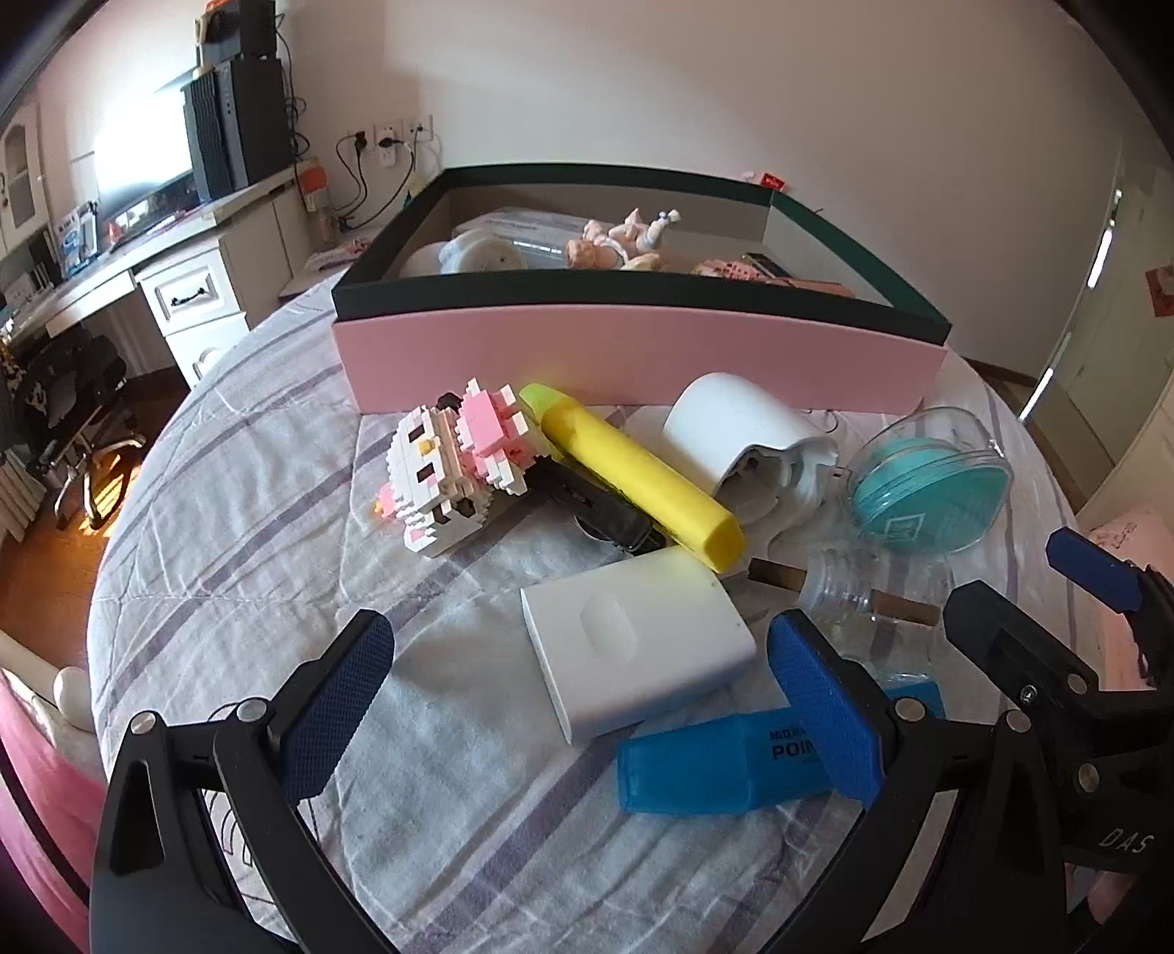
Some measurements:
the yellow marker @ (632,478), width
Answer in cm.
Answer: Roughly 1.4 centimetres.
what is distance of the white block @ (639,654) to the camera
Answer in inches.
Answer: About 3.8 inches from the camera.
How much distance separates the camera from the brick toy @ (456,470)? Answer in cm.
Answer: About 12.5 centimetres.
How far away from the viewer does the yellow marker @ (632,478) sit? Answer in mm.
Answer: Depth: 114 millimetres.
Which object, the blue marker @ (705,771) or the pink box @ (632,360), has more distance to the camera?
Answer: Farther: the pink box
